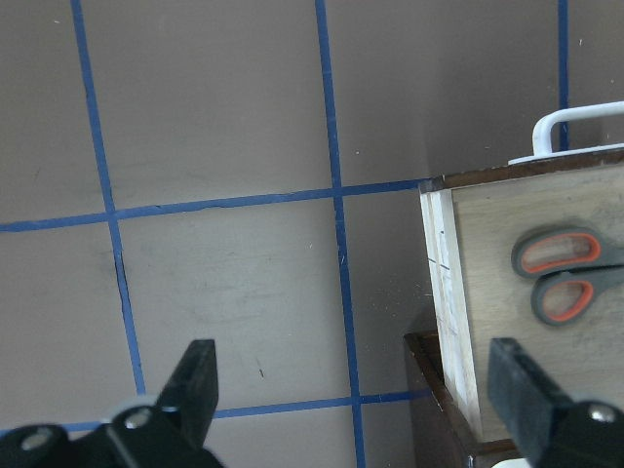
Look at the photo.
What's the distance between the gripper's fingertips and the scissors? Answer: Approx. 283 mm.
